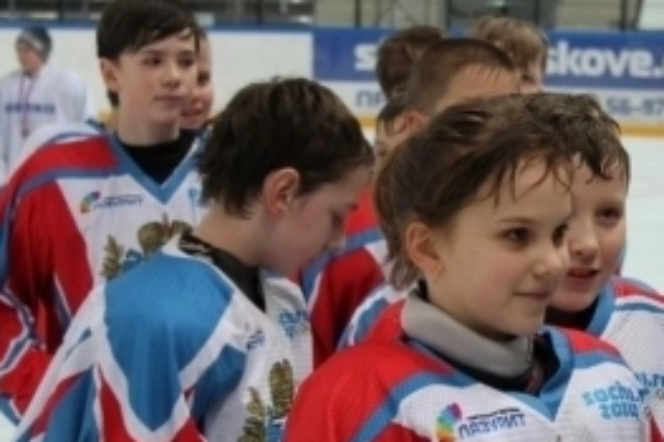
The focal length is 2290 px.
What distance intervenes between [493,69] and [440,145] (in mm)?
1285

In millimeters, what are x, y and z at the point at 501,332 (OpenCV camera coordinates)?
(144, 95, 1950)

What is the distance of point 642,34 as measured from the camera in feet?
56.1

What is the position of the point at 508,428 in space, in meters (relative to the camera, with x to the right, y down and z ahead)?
(0.15, 0.17, 1.90)

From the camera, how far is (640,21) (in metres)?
18.0

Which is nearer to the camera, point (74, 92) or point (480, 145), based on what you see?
point (480, 145)

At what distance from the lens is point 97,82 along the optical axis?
17591 mm

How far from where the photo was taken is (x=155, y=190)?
3.86 m

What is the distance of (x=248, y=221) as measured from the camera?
101 inches

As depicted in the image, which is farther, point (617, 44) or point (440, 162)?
point (617, 44)

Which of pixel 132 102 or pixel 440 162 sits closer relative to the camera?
pixel 440 162

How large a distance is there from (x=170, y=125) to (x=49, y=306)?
418mm

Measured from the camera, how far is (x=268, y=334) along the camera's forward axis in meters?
2.58

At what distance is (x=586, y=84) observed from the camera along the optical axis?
17452 millimetres

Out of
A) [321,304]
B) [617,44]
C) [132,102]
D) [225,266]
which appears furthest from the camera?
[617,44]

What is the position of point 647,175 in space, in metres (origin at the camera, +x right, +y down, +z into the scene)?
(1.93, -0.28, 13.95)

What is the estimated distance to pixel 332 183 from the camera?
2580 millimetres

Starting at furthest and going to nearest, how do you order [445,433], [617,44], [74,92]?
[617,44]
[74,92]
[445,433]

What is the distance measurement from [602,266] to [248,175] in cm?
43

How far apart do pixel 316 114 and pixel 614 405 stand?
71 cm

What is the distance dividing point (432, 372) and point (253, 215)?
0.69m

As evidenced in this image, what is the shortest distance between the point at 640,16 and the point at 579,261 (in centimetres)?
1609

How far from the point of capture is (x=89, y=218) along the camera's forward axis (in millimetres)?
3895
